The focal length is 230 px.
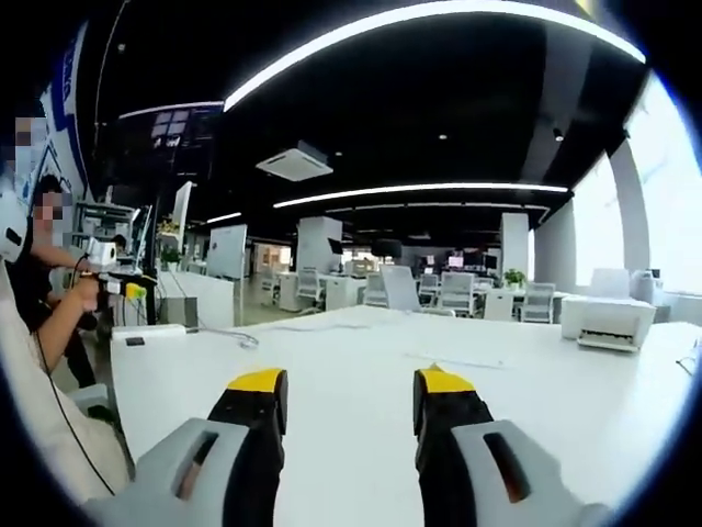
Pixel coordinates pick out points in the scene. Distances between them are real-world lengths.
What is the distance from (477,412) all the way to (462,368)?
1.492 feet

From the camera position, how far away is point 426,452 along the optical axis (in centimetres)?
5.7

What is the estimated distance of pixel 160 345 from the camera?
369mm

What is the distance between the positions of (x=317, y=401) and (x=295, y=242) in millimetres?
4986

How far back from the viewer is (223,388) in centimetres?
28.9

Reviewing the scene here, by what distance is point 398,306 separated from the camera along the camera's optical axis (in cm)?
149.9

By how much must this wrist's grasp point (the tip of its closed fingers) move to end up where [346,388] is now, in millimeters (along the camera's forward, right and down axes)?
(228, -19, 151)

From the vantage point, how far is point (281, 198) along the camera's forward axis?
477.2 centimetres

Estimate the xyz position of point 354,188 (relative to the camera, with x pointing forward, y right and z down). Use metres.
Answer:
(4.455, 0.089, -1.571)

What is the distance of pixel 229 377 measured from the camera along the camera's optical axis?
0.328 meters

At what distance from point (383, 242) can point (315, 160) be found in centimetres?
212.9

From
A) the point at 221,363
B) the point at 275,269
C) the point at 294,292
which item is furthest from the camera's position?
the point at 275,269

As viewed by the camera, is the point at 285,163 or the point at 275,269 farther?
the point at 275,269

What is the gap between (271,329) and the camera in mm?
663

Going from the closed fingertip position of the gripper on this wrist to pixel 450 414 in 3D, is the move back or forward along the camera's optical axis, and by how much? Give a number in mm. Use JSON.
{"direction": "back", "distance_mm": 63}

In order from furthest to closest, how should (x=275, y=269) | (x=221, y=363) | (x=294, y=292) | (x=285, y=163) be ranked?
(x=275, y=269), (x=294, y=292), (x=285, y=163), (x=221, y=363)

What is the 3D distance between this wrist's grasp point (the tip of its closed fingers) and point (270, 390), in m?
0.064

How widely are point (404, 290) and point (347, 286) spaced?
2237 mm

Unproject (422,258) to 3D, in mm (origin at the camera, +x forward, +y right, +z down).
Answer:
(5247, 1700, -190)

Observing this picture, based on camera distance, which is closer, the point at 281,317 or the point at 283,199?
the point at 281,317

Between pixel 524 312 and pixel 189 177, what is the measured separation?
11.412 ft

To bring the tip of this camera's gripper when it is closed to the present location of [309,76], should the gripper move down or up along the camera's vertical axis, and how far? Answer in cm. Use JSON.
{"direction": "up", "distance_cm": 192.8}

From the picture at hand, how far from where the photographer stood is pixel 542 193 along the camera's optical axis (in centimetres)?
339.5

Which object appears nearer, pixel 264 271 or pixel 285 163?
pixel 285 163

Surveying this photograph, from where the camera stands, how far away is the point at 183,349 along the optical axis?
388 mm

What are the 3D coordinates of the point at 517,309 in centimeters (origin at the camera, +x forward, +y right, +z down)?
(253.3, 228.7, 58.2)

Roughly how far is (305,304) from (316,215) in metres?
2.022
